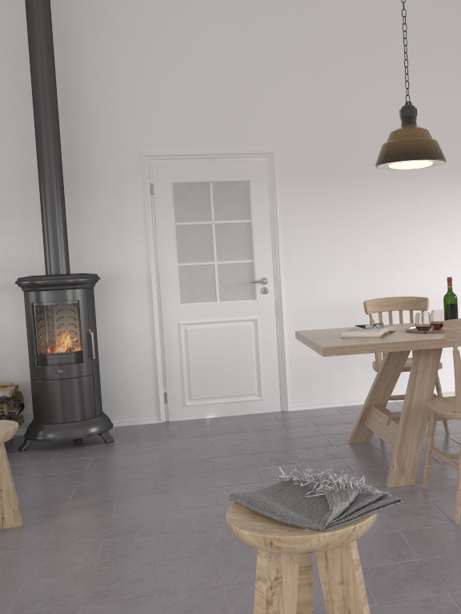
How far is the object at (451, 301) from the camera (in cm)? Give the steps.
Edge pixels: (449, 277), (451, 319)
Actual size ≈ 24.7 cm
Size in pixels = √((451 - 449)² + (319 - 277)²) = 42 px
Focal length ≈ 710 px
Distance = focal length × actual size / size in pixels = 710 × 24.7 / 42 = 417.5 cm
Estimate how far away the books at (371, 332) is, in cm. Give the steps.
Edge pixels: (341, 332), (394, 331)
Actual size ≈ 30.6 cm
Size in pixels = √((394 - 341)² + (332 - 331)²) = 53 px
Distance = focal length × actual size / size in pixels = 710 × 30.6 / 53 = 409.9 cm
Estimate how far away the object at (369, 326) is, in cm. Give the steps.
Edge pixels: (355, 327), (384, 325)
Actual size ≈ 16.5 cm
Size in pixels = √((384 - 355)² + (327 - 325)²) = 29 px
Distance = focal length × actual size / size in pixels = 710 × 16.5 / 29 = 404.0 cm
